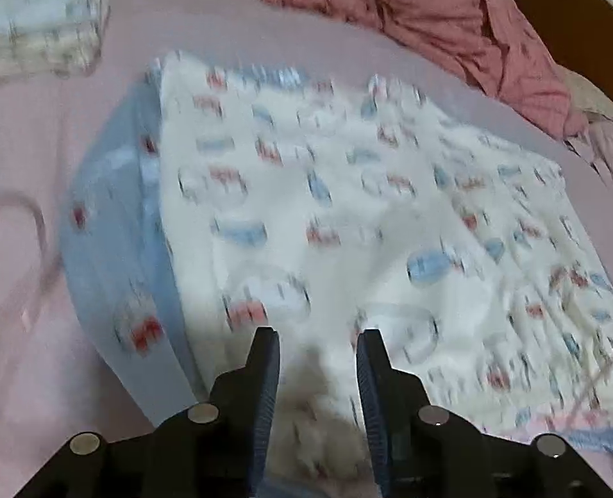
(1) I want to know how far the point at (305, 335) is from the camera. Measure in mm. A rough figure will do. Use a full sentence.
Solution: In this image, the depth of the point at (305, 335) is roughly 190 millimetres.
(2) the point at (152, 459) further from lens than the point at (467, 172)
Answer yes or no.
Solution: No.
(3) I'd like the distance from the camera to the point at (215, 131). Measure in mm. A rough figure will do. Use a full sentence.
Solution: The z-distance from the camera to the point at (215, 131) is 282 millimetres.
(4) Is the point at (307, 91) nearer to the camera than the point at (322, 228), or the other way round? Use a full sentence.
Solution: From the camera's viewpoint, the closer of the point at (322, 228) and the point at (307, 91) is the point at (322, 228).
(5) distance camera the point at (571, 77)
Measure in mm. A rough figure will do. Use a full sentence.
Solution: From the viewpoint of this photo, the point at (571, 77) is 771 millimetres away.
